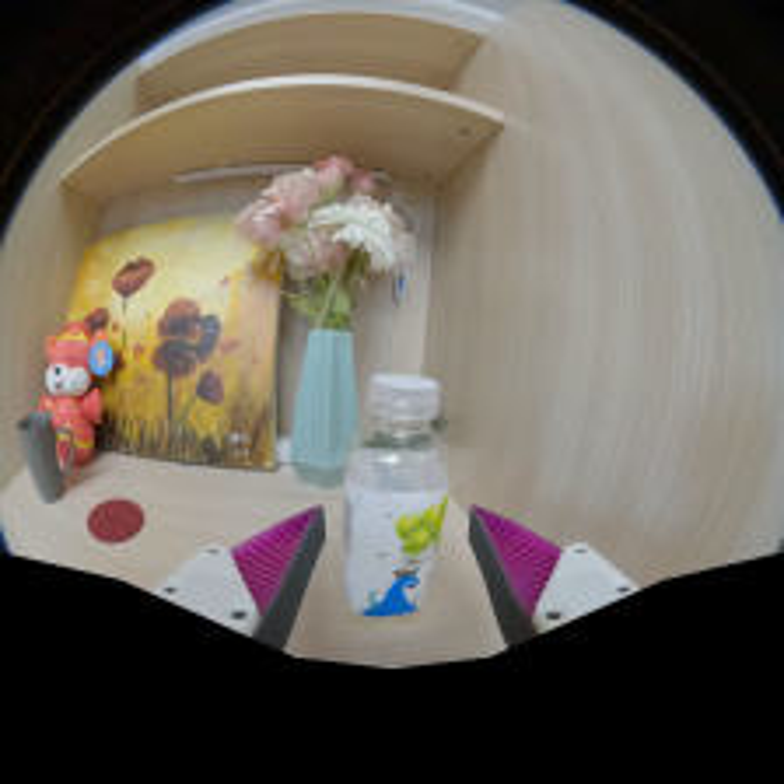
Does a 0.03 meters opening suffice to grasp the small white bottle across its width?
A: Yes B: No
Answer:
B
